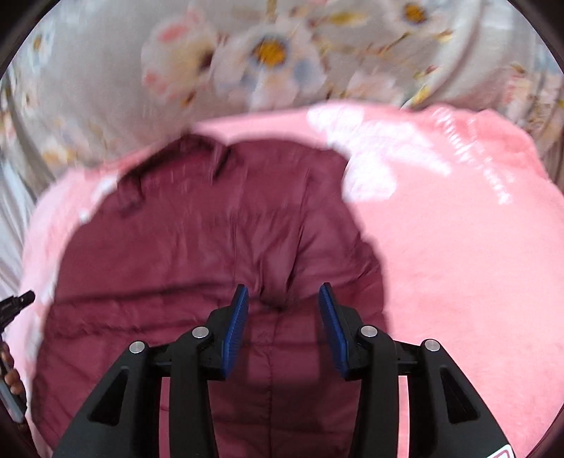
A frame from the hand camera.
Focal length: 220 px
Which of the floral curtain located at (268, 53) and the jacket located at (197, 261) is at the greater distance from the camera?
the floral curtain
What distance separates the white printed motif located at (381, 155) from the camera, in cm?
27.4 cm
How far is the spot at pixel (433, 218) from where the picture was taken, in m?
0.195 m
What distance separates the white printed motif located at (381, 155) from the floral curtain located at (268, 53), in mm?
279 mm
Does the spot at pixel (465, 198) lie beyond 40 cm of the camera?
no
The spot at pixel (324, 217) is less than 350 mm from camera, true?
yes
